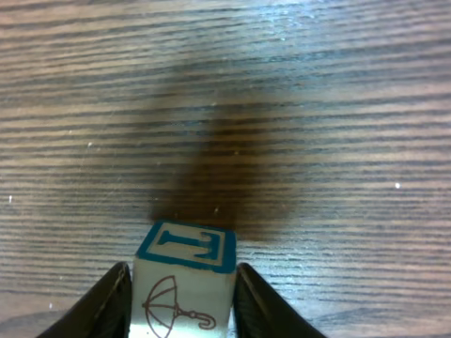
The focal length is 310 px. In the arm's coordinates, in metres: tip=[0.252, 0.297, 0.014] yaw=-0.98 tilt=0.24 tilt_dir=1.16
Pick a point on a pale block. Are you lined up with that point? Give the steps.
Pale block: pixel (185, 261)
Spot straight below the gripper: (180, 279)
Gap right in the image ≈ 0.003 m
Gap up in the image ≈ 0.011 m
Image right, in the arm's axes = (cos(yaw), sin(yaw)) = (cos(-0.98), sin(-0.98)) = (0.557, -0.830)
Image up, in the arm's axes = (-sin(yaw), cos(yaw)) = (0.830, 0.557)
Move = gap right · image right + gap up · image up = 0.003 · (0.557, -0.830) + 0.011 · (0.830, 0.557) = (0.011, 0.004) m
Target = tip + move = (0.252, 0.297) + (0.011, 0.004) = (0.263, 0.301) m
Length of the move = √(0.011² + 0.004²) = 0.012 m
Lined up (within 0.02 m)? 0.012 < 0.02, so yes
